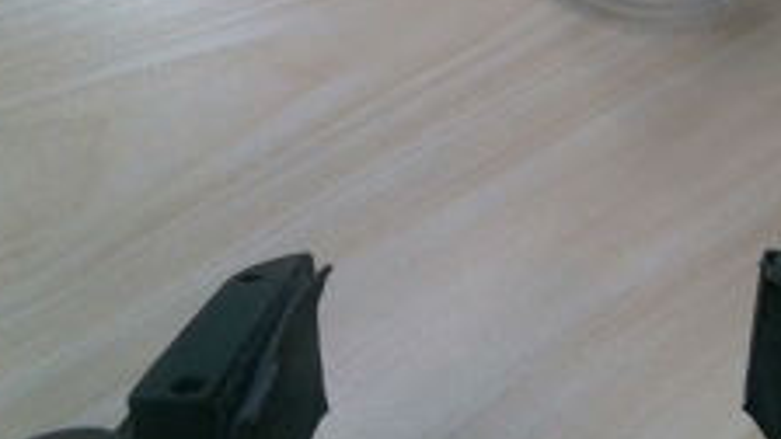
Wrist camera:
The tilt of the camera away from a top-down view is 36 degrees.
